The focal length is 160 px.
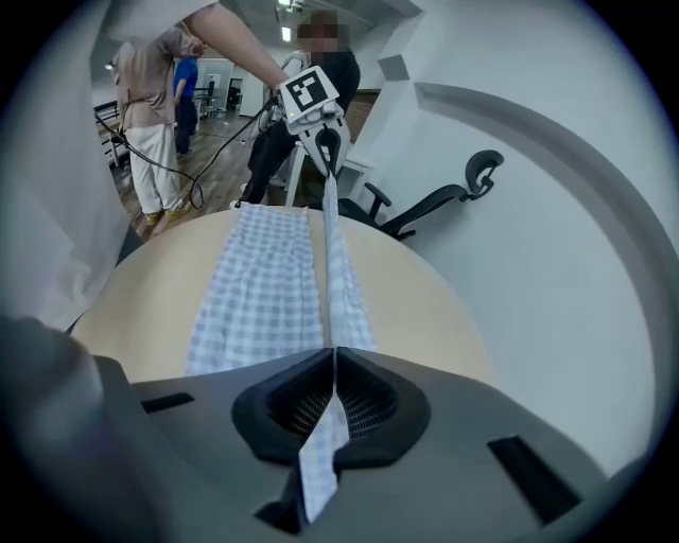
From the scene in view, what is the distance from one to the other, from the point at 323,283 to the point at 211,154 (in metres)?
3.084

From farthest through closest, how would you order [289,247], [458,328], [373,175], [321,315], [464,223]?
[373,175] > [464,223] > [458,328] > [289,247] > [321,315]

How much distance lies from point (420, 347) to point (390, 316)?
0.091m

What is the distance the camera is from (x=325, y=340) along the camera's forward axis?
0.233 m

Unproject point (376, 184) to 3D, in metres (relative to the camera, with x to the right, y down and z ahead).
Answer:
(0.355, -0.769, 1.338)

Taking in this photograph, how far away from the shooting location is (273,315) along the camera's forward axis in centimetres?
22.8

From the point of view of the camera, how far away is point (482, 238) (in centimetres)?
61.0

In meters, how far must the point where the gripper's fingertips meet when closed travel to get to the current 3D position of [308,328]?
0.141

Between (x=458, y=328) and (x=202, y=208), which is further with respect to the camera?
(x=202, y=208)

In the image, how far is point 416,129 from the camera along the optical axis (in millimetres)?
904

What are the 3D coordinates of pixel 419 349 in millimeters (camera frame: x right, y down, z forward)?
(167, 163, 284)

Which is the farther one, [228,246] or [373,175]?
[373,175]

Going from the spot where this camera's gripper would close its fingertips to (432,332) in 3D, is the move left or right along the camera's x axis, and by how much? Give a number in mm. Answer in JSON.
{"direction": "right", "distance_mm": 226}

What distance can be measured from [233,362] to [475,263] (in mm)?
946

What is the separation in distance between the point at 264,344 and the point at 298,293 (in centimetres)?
9.8

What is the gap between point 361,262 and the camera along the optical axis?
1.223 feet

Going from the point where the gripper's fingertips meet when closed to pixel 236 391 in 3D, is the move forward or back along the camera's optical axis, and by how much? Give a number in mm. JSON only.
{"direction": "back", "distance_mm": 60}

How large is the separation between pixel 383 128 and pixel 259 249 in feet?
4.484

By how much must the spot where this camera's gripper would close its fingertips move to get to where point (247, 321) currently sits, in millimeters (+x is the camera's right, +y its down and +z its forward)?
(-121, 23, 101)

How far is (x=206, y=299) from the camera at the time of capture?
0.656 feet

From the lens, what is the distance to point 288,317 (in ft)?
0.771

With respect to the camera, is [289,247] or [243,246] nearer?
[243,246]

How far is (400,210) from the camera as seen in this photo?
3.586 feet

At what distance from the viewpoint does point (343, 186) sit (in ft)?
5.307

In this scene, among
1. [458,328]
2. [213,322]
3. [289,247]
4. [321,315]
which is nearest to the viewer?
[213,322]

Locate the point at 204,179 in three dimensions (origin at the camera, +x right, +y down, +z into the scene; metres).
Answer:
(-1.689, -1.136, 1.547)

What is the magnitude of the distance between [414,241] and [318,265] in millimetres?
879
